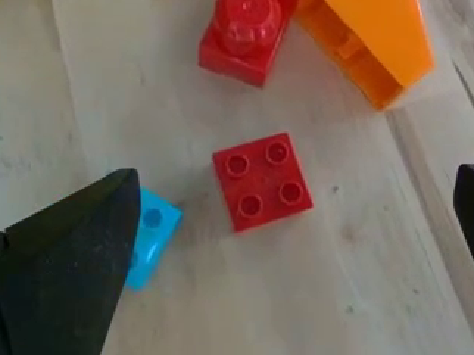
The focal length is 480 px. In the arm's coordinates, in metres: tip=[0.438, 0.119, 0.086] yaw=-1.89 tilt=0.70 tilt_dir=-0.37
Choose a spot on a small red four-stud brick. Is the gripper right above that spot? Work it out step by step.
Small red four-stud brick: at (259, 181)
Where the gripper would land: (280, 234)
Offset right in the image ≈ -0.009 m
Offset up in the image ≈ 0.018 m
Image right, in the arm's axes = (cos(yaw), sin(yaw)) = (cos(-1.89), sin(-1.89)) = (-0.314, -0.949)
Image up, in the arm's axes = (-sin(yaw), cos(yaw)) = (0.949, -0.314)
Move = offset right × image right + offset up × image up = -0.009 × (-0.314, -0.949) + 0.018 × (0.949, -0.314) = (0.020, 0.003) m
Target = tip + move = (0.438, 0.119) + (0.020, 0.003) = (0.458, 0.122) m
Distance to move = √(0.020² + 0.003²) = 0.02022 m
Lined up (within 0.02 m)? 0.02022 ≥ 0.02, so no
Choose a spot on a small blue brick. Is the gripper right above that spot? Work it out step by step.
Small blue brick: at (152, 236)
Where the gripper would land: (280, 234)
Offset right in the image ≈ -0.048 m
Offset up in the image ≈ -0.003 m
Image right, in the arm's axes = (cos(yaw), sin(yaw)) = (cos(-1.89), sin(-1.89)) = (-0.314, -0.949)
Image up, in the arm's axes = (-sin(yaw), cos(yaw)) = (0.949, -0.314)
Move = offset right × image right + offset up × image up = -0.048 × (-0.314, -0.949) + (-0.003) × (0.949, -0.314) = (0.012, 0.046) m
Target = tip + move = (0.438, 0.119) + (0.012, 0.046) = (0.450, 0.165) m
Distance to move = √(0.012² + 0.046²) = 0.048 m
Lined up (within 0.02 m)? 0.048 ≥ 0.02, so no
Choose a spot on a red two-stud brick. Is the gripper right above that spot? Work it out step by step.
Red two-stud brick: at (253, 5)
Where the gripper would land: (280, 234)
Offset right in the image ≈ -0.013 m
Offset up in the image ≈ 0.084 m
Image right, in the arm's axes = (cos(yaw), sin(yaw)) = (cos(-1.89), sin(-1.89)) = (-0.314, -0.949)
Image up, in the arm's axes = (-sin(yaw), cos(yaw)) = (0.949, -0.314)
Move = offset right × image right + offset up × image up = -0.013 × (-0.314, -0.949) + 0.084 × (0.949, -0.314) = (0.084, -0.014) m
Target = tip + move = (0.438, 0.119) + (0.084, -0.014) = (0.522, 0.105) m
Distance to move = √(0.084² + (-0.014)²) = 0.085 m
Lined up (within 0.02 m)? 0.085 ≥ 0.02, so no
